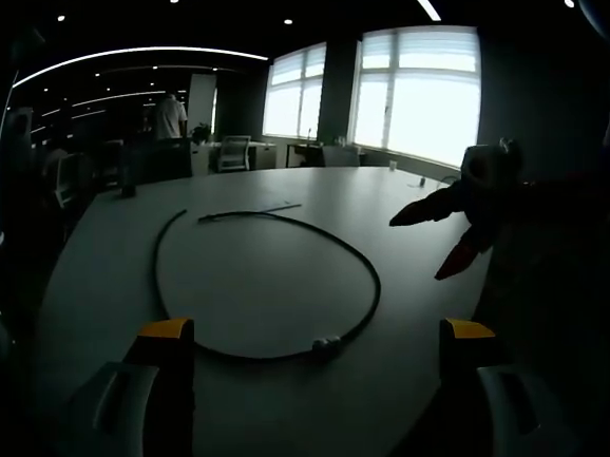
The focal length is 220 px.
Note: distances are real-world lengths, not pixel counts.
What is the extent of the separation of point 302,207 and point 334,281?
1.241 ft

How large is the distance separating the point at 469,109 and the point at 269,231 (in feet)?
8.254

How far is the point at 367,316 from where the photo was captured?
0.947ft

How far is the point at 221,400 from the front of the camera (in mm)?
161

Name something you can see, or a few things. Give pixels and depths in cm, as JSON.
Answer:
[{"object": "gland", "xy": [325, 344], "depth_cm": 22.7}]

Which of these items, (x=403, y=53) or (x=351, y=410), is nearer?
(x=351, y=410)

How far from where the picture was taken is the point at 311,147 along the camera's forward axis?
3.296m

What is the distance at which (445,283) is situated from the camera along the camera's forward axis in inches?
14.27

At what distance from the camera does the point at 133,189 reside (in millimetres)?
697

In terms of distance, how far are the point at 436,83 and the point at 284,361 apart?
9.572 ft

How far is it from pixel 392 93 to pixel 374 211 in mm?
2573

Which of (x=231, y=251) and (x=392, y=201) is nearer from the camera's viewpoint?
(x=231, y=251)

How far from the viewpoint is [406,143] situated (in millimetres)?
2441

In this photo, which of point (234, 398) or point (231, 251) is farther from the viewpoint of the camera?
point (231, 251)

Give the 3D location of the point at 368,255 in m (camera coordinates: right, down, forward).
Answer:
(0.133, 0.058, 0.454)

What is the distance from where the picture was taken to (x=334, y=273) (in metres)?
0.388

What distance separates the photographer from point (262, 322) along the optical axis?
0.272m

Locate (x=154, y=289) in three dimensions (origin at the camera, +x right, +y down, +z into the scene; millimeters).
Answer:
(-241, 98, 289)
